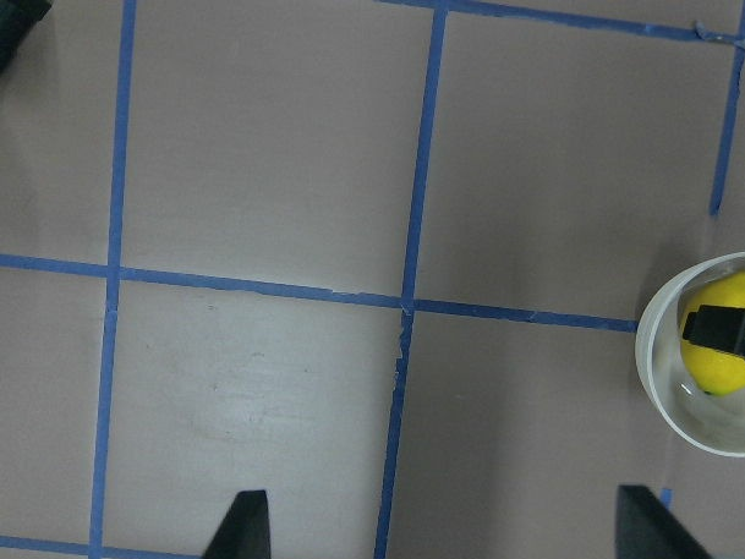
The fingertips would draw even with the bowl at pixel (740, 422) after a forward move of 28.5 cm.
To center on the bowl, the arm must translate right.
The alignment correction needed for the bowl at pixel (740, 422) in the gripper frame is 26.1 cm right and 7.6 cm down.
